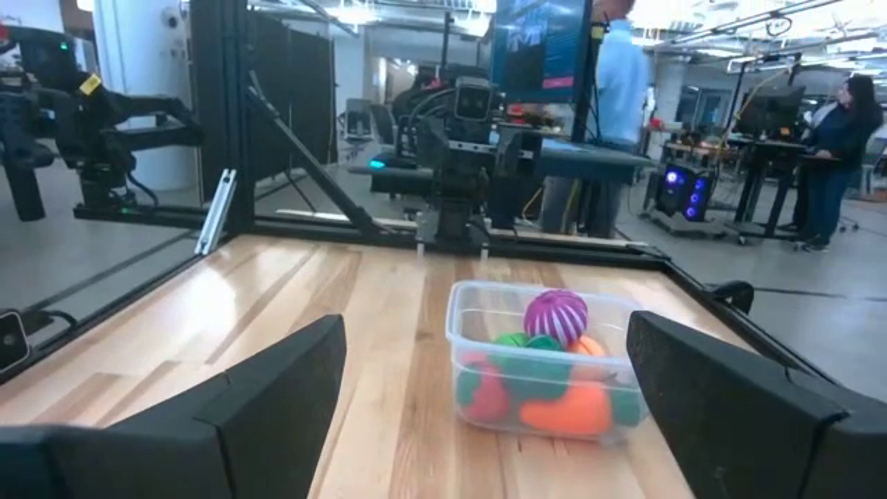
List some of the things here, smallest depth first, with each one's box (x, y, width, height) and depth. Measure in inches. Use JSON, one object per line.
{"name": "green toy", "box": [500, 335, 71, 66], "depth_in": 13.0}
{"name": "green toy", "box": [608, 387, 38, 40], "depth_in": 13.2}
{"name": "clear plastic container", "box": [446, 281, 203, 163], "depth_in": 13.4}
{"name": "orange toy", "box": [520, 381, 93, 56], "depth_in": 13.4}
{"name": "red toy", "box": [456, 360, 54, 63], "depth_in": 13.6}
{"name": "purple striped ball", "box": [524, 290, 65, 57], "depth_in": 14.6}
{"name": "green toy", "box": [495, 333, 34, 15], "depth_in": 15.1}
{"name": "orange toy", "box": [567, 335, 41, 46], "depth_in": 15.2}
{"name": "silver metal bracket", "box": [194, 169, 43, 87], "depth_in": 26.9}
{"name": "large monitor", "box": [492, 0, 100, 103], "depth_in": 43.8}
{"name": "large monitor", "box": [736, 86, 69, 53], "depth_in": 149.1}
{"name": "black standing desk", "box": [728, 139, 77, 105], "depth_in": 154.9}

